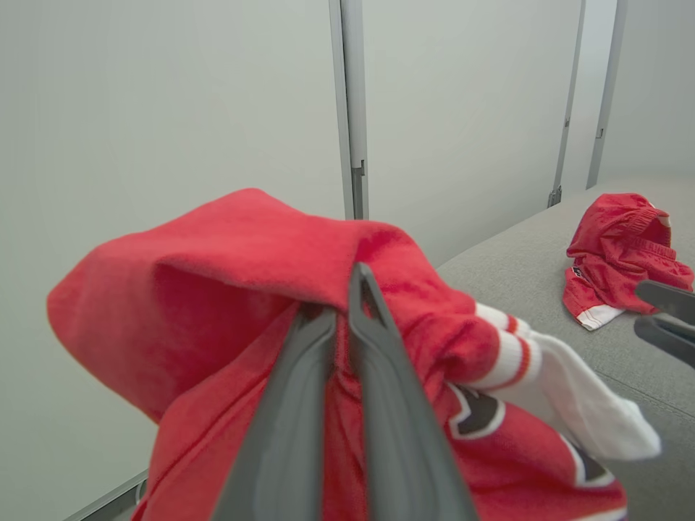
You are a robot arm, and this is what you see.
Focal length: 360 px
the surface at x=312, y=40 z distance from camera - 59.3 centimeters.
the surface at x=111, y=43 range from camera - 42.0 centimeters.
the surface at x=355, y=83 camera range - 68.2 centimeters.
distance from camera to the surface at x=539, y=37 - 106.8 centimeters.
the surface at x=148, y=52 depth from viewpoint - 44.8 centimeters.
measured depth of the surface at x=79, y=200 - 44.8 centimeters.
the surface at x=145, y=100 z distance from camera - 46.2 centimeters.
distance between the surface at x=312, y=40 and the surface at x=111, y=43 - 30.8 centimeters.
